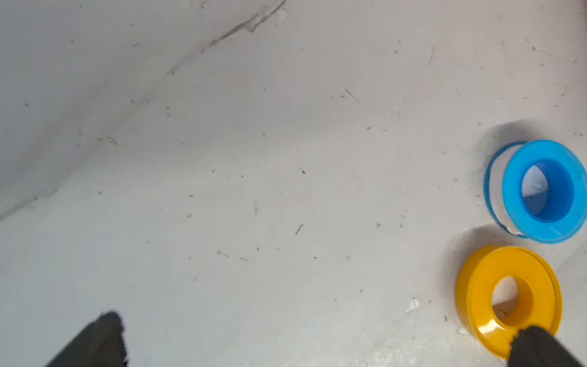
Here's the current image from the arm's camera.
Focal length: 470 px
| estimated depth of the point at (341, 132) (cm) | 27 |
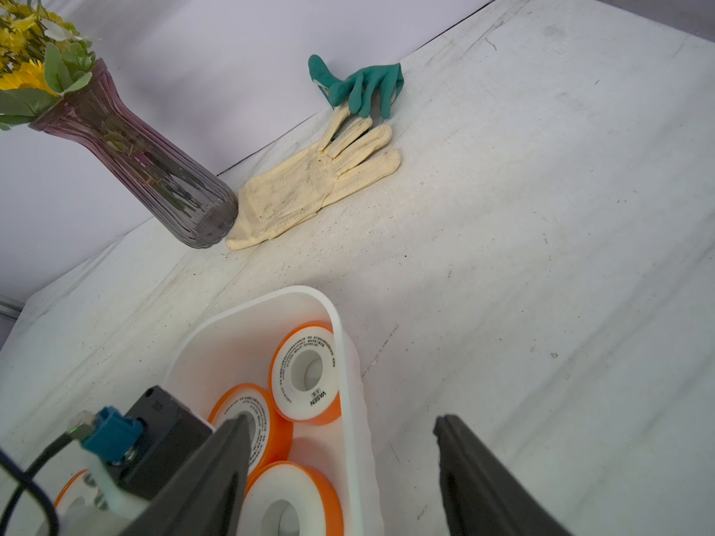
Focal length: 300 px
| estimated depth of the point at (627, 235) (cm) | 23 |
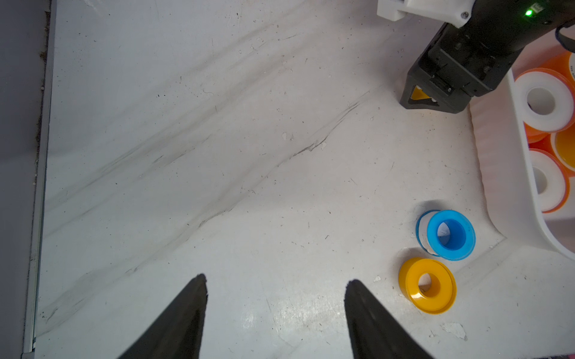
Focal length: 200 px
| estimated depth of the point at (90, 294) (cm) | 26 |
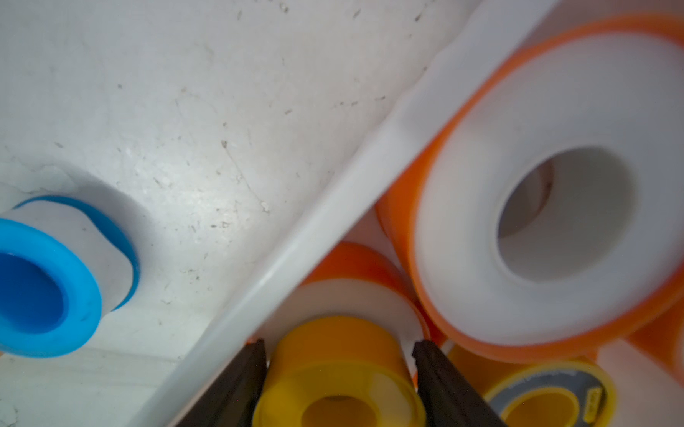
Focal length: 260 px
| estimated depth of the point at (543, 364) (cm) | 9 |
